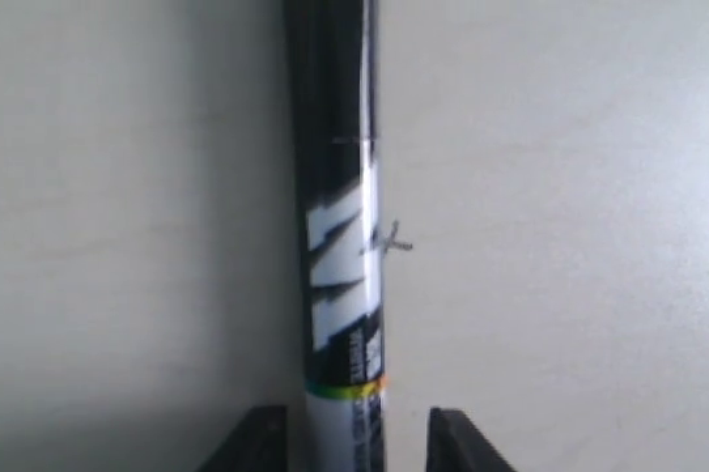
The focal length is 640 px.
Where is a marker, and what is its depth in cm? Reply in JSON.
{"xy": [331, 33], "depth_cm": 10.0}
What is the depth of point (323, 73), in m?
0.100
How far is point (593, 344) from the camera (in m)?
0.145
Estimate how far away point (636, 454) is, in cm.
15.8
